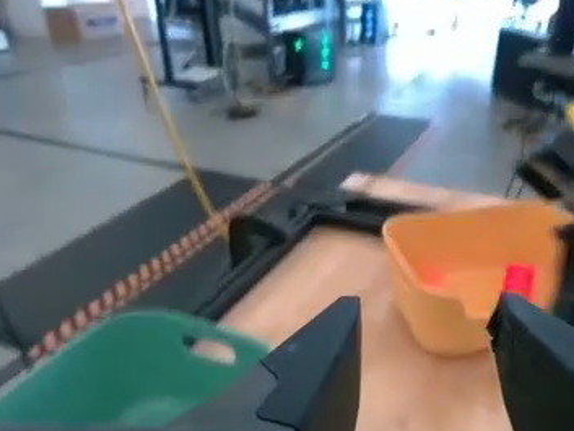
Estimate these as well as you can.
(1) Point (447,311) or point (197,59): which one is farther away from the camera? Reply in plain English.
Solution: Out of point (447,311) and point (197,59), the one further from the camera is point (197,59).
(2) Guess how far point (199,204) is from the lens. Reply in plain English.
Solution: The estimated depth of point (199,204) from the camera is 2.71 m.
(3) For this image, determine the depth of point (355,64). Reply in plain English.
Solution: The distance from the camera to point (355,64) is 5.33 m.
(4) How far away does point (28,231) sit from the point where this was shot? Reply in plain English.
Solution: The estimated depth of point (28,231) from the camera is 2.51 m.
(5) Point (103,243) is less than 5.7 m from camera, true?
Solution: Yes
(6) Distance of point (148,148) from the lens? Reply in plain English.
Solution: Along the camera's viewing axis, point (148,148) is 3.45 m out.
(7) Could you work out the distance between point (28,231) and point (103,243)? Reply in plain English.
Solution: The segment joining point (28,231) and point (103,243) has a length of 0.37 m.
